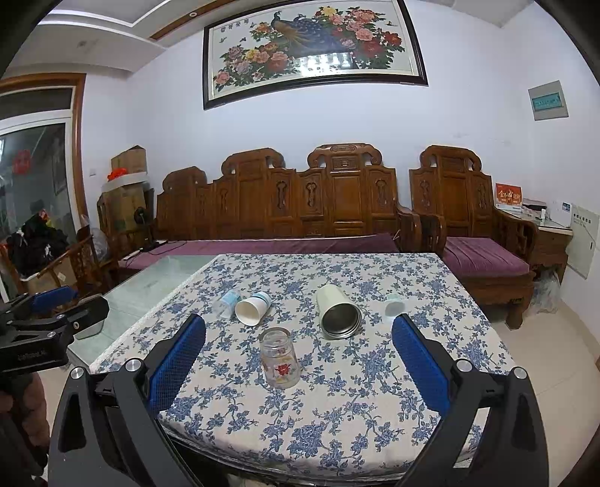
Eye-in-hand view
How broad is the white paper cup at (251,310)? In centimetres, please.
6.3 centimetres

